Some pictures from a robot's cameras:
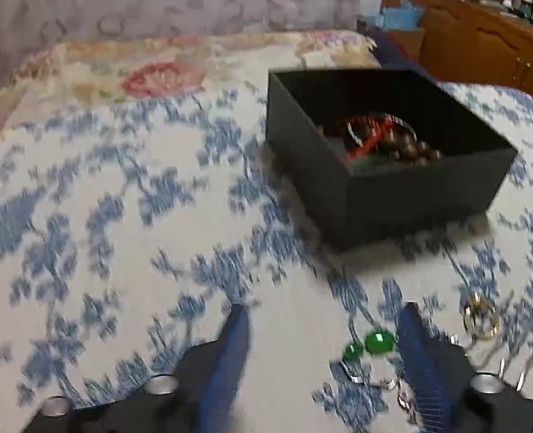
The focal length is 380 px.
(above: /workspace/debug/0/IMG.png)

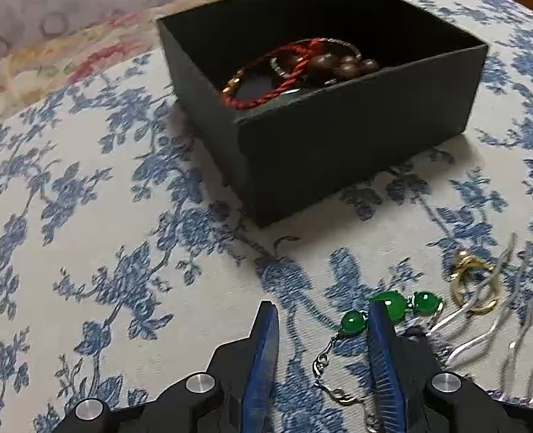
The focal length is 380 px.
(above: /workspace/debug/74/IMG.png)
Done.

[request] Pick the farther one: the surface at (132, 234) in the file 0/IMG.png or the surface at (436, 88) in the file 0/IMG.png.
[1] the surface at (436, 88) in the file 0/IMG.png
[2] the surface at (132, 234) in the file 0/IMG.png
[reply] 1
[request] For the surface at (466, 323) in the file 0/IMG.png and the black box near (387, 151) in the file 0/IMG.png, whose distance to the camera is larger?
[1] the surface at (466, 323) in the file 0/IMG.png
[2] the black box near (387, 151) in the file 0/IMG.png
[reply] 2
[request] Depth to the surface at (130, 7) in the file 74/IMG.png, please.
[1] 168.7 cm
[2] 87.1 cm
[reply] 1
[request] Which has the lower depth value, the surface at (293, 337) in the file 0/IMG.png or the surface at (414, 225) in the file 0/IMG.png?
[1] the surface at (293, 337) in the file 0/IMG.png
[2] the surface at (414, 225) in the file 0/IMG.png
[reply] 1
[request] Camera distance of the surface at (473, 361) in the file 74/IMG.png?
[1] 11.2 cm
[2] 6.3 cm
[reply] 1
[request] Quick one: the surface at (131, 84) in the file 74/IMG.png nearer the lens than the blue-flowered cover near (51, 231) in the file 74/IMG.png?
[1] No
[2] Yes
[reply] 1
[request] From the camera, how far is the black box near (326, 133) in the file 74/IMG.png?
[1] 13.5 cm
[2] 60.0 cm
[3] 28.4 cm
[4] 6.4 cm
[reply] 1
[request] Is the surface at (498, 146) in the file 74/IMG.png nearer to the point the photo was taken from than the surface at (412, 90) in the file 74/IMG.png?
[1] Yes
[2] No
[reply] 2
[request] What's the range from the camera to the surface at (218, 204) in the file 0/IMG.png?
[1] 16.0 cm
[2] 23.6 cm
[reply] 2
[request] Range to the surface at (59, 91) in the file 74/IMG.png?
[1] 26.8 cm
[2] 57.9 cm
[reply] 1
